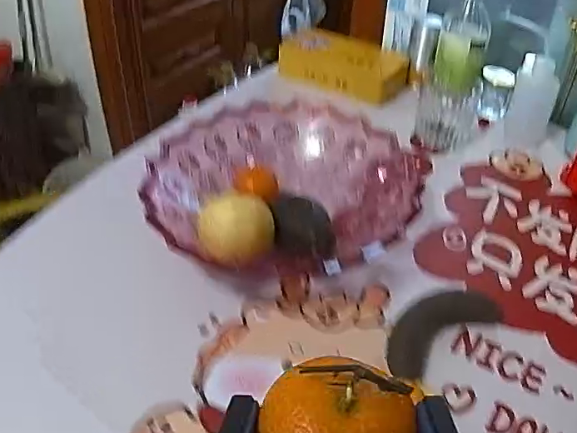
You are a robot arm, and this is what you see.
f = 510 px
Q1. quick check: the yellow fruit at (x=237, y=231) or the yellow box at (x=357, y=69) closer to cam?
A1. yellow fruit

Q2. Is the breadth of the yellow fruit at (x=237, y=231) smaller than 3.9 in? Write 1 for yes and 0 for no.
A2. 1

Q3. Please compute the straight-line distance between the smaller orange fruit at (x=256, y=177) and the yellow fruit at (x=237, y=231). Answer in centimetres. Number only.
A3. 12

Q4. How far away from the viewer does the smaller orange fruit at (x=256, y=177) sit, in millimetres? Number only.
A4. 525

